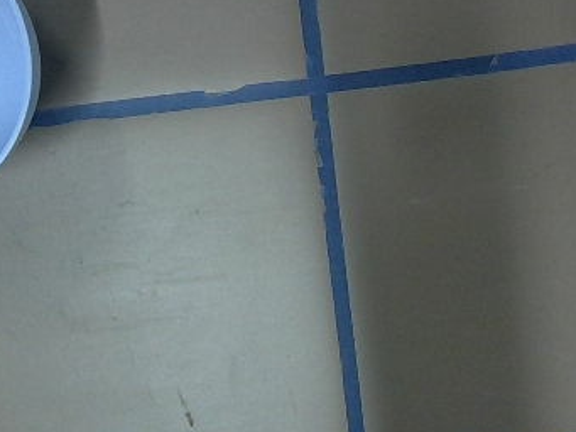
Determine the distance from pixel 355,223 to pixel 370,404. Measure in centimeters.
A string stretched from pixel 355,223 to pixel 370,404 would measure 11.5 centimeters.

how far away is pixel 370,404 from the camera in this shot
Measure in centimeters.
Pixel 370,404 sits 48.3 centimeters from the camera.

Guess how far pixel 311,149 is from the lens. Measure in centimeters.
Seen from the camera, pixel 311,149 lies at a depth of 45.6 centimeters.

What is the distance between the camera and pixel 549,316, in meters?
The z-distance from the camera to pixel 549,316 is 0.470 meters.

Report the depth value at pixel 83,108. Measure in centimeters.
Pixel 83,108 is at a depth of 45.5 centimeters.

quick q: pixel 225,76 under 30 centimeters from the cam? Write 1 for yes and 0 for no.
0

